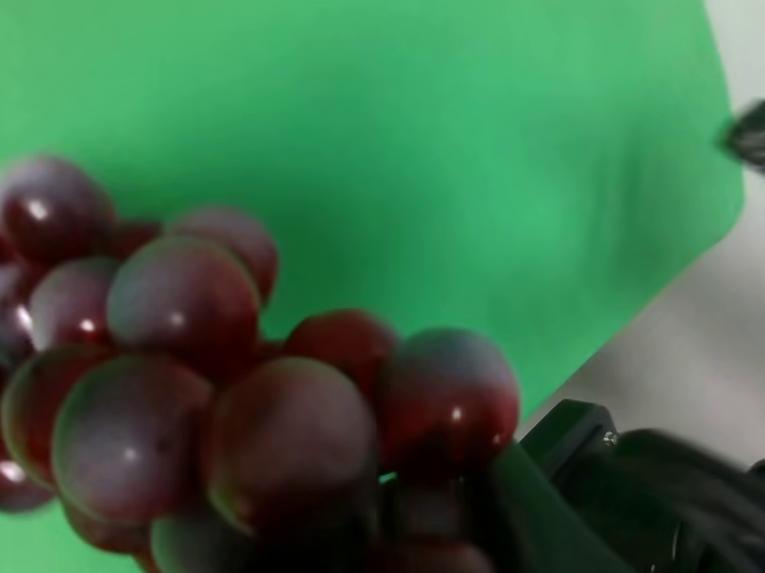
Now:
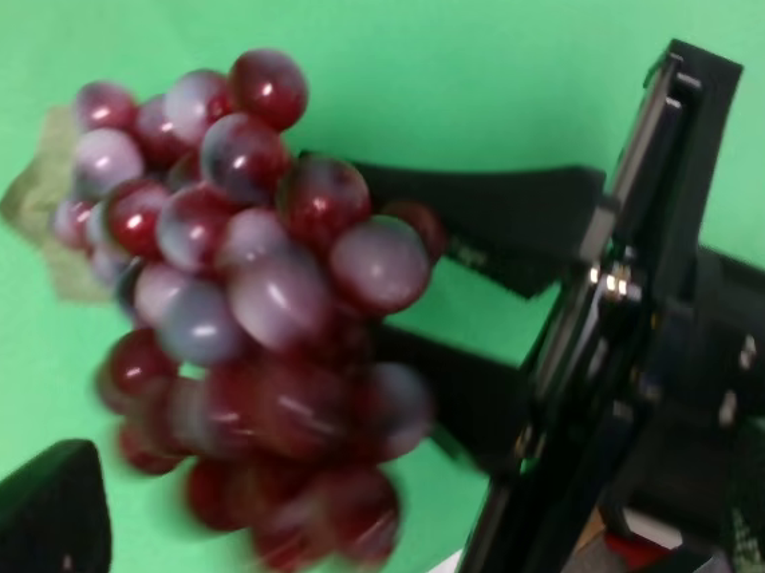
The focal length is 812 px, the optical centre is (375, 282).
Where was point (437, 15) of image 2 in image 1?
[248, 43]
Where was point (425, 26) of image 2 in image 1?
[235, 54]
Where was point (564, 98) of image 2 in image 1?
[393, 131]
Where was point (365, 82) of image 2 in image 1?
[167, 116]
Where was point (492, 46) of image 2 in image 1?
[312, 76]
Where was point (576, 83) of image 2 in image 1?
[405, 115]
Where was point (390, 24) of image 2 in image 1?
[194, 52]
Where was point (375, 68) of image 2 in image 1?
[179, 101]
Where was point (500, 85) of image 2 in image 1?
[323, 118]
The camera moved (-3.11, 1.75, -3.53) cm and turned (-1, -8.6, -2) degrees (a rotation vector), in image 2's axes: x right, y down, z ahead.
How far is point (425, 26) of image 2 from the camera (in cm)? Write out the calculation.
Same point in image 1: (235, 54)
Lens distortion: small
Corrected for the turn = (235, 54) rotated by (1, 8.6, 2) degrees = (366, 39)
Disparity in x = 366 - 425 = -59 px
Pixels from centre = 366 - 375 = -9 px
Depth = (focal length × move right - pixels from centre × move ahead) / disparity = (812 × (-3.11) - (-9) × (-3.53)) / (-59) = (-2525.32 - 31.77) / (-59) = -2557.09 / (-59) = 43.3 cm
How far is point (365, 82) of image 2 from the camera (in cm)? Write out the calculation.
Same point in image 1: (167, 116)
Lens distortion: small
Corrected for the turn = (167, 116) rotated by (1, 8.6, 2) degrees = (298, 101)
Disparity in x = 298 - 365 = -67 px
Pixels from centre = 298 - 375 = -77 px
Depth = (focal length × move right - pixels from centre × move ahead) / disparity = (812 × (-3.11) - (-77) × (-3.53)) / (-67) = (-2525.32 - 271.81) / (-67) = -2797.13 / (-67) = 41.7 cm
